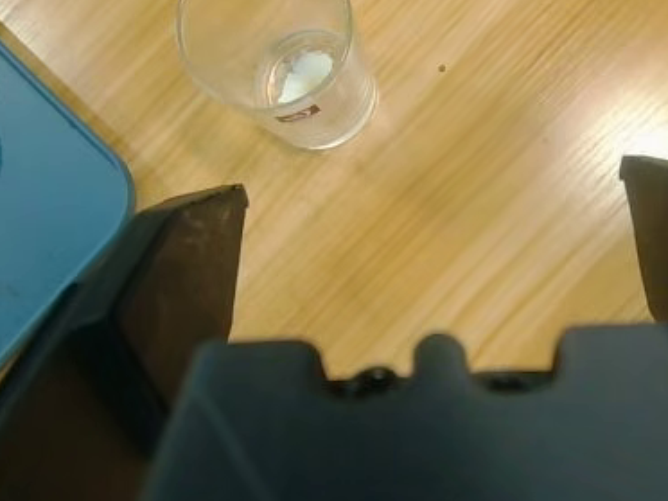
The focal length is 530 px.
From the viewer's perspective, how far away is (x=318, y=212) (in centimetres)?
29.3

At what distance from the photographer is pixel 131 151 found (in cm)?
31.7

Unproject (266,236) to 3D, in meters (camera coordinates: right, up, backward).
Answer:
(-0.035, 0.008, -0.299)

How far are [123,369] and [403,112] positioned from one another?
8.94 inches

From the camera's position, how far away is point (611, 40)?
0.257m

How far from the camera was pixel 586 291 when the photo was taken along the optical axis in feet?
0.845

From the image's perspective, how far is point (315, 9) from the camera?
290 millimetres

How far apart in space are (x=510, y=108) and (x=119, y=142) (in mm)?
216

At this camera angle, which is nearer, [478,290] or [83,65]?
[478,290]

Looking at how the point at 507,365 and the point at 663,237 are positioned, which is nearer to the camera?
the point at 663,237

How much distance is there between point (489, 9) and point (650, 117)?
104mm

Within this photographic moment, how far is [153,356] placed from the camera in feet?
0.296

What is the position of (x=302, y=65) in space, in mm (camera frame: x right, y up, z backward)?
(-17, 101, -295)

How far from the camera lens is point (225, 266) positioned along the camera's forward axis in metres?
0.119

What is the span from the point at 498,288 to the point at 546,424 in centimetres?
23.1

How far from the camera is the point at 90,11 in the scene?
1.065 ft

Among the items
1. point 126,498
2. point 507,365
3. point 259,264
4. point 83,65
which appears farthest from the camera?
point 83,65

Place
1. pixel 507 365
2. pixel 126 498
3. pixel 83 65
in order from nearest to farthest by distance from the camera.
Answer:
pixel 126 498
pixel 507 365
pixel 83 65

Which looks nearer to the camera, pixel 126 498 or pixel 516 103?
pixel 126 498

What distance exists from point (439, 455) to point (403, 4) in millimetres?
283

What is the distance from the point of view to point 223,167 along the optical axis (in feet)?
1.001

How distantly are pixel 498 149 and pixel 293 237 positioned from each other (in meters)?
0.119

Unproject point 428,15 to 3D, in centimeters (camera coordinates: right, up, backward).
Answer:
(5.0, 12.8, -28.0)
